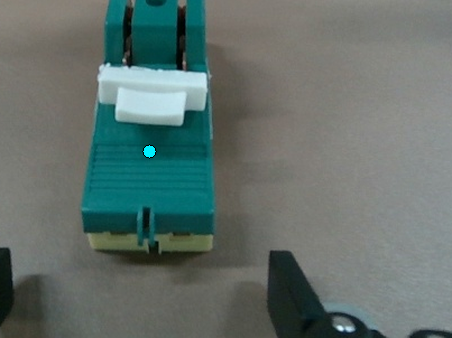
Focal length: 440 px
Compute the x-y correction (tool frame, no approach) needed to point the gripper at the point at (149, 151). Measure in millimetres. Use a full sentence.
Getting the TCP in line with the point at (149, 151) takes 5mm to the right and 49mm up.
